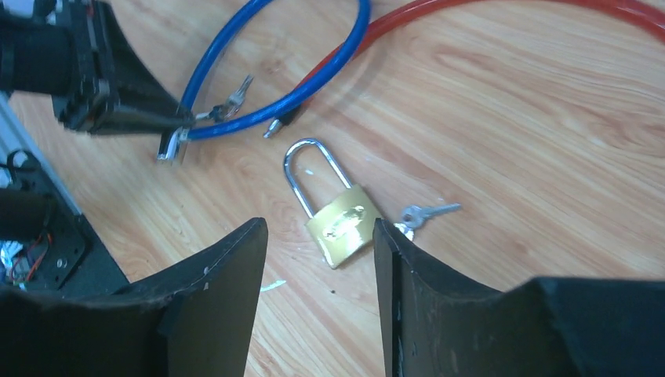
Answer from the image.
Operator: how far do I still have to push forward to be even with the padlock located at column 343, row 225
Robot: 6.5 cm or so.
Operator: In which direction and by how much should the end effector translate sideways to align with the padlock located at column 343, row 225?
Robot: 1.7 cm right, more or less.
